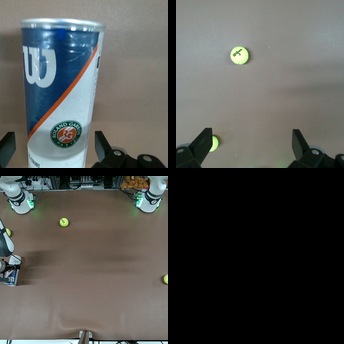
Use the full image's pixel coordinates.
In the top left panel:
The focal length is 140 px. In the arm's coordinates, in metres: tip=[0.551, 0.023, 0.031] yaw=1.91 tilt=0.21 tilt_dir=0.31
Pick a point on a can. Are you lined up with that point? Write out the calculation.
Can: pixel (60, 87)
Spot straight below the gripper: (55, 133)
Offset right in the picture ~ 0.009 m
Offset up in the picture ~ 0.073 m
Picture right, in the arm's axes = (cos(yaw), sin(yaw)) = (cos(1.91), sin(1.91)) = (-0.333, 0.943)
Picture up, in the arm's axes = (-sin(yaw), cos(yaw)) = (-0.943, -0.333)
Move = offset right * picture right + offset up * picture up = 0.009 * (-0.333, 0.943) + 0.073 * (-0.943, -0.333) = (-0.072, -0.016) m
Goal = tip + move = (0.551, 0.023) + (-0.072, -0.016) = (0.479, 0.007) m
Distance to move = sqrt((-0.072)**2 + (-0.016)**2) = 0.074 m
Lined up (within 0.02 m)? 0.074 >= 0.02, so no
